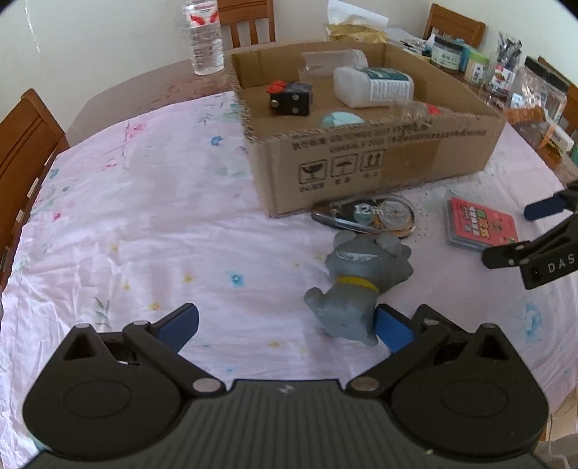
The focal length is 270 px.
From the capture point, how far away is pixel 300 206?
0.209 m

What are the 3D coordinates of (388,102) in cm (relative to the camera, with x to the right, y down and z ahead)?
(11.8, -16.2, 26.5)

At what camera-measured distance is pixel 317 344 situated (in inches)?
6.27

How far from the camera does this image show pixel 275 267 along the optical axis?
0.191 meters

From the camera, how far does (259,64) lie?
30.8 cm

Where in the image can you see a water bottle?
[204, 36]

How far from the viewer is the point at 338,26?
1.388 ft

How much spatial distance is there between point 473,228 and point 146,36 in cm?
132.4

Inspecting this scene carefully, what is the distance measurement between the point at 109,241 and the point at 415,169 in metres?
0.277

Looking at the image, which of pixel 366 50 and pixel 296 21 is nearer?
pixel 366 50

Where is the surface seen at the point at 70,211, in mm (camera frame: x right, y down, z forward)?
(-248, -35, 235)

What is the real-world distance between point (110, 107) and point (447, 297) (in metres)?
0.607

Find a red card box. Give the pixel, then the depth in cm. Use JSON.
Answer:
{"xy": [479, 224], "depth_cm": 19.0}

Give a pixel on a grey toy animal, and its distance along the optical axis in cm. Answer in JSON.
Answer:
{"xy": [358, 285], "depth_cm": 14.1}

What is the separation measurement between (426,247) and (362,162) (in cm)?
8.4

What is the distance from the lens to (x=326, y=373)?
149mm

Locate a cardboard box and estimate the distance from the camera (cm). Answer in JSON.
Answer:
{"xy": [379, 162], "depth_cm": 18.9}

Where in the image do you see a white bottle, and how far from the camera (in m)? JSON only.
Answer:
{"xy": [372, 87], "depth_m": 0.247}

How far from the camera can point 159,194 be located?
236mm

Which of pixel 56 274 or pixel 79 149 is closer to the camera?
pixel 56 274

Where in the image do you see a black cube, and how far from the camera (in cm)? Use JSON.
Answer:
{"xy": [291, 103], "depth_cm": 25.7}

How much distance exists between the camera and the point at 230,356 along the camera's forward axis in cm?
15.7

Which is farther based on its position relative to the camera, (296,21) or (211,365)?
(296,21)
